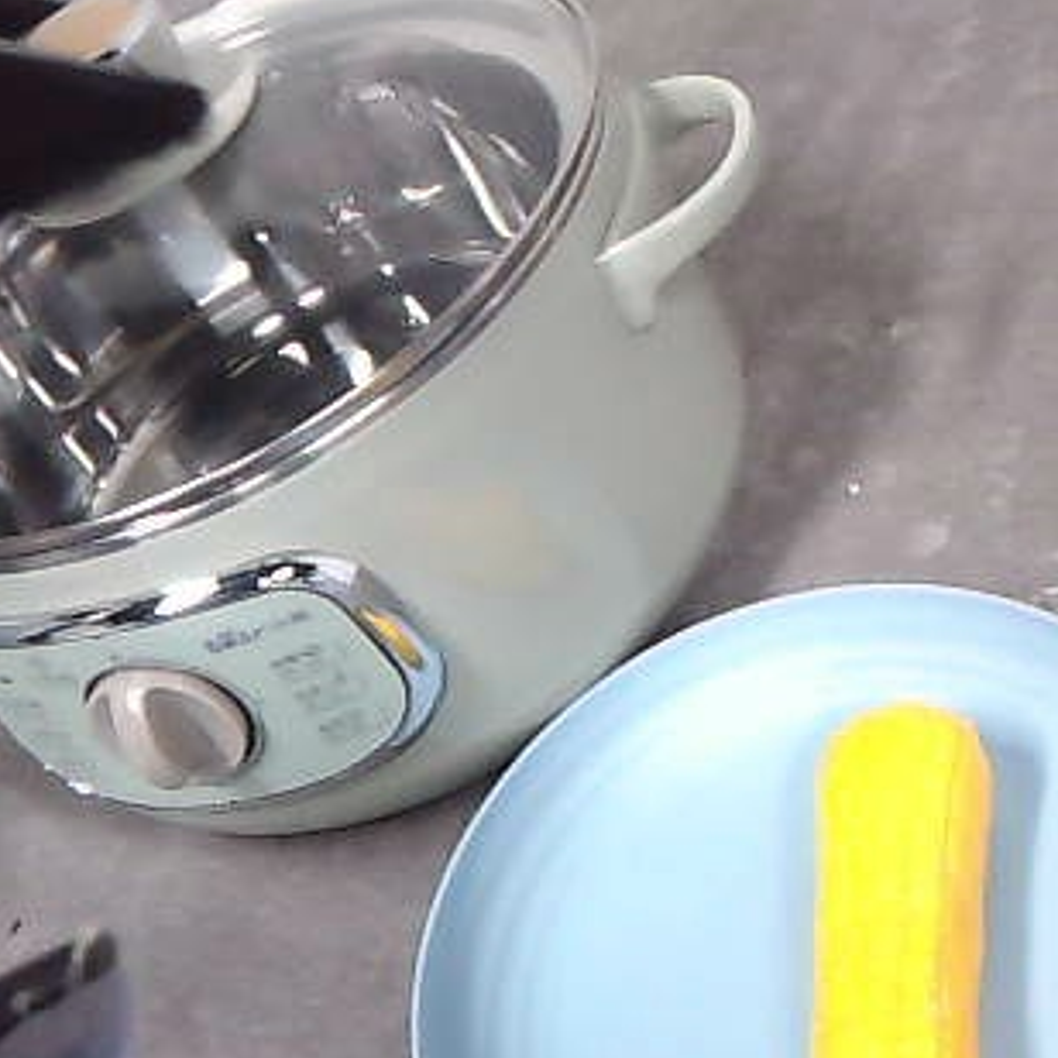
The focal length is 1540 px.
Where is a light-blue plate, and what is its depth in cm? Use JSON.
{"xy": [616, 953], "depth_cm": 39.4}
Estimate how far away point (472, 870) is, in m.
0.401
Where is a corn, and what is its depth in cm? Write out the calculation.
Pixel: (905, 774)
Endpoints: (815, 998), (976, 1000)
Size in pixels = √((976 - 815)² + (1000 - 998)²) = 161 px
Physical size ≈ 3.5 cm
Depth = focal length · physical size / size in pixels = 1540 · 3.5 / 161 = 33.5 cm
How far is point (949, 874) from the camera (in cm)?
34.2
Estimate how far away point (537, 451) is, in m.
0.379
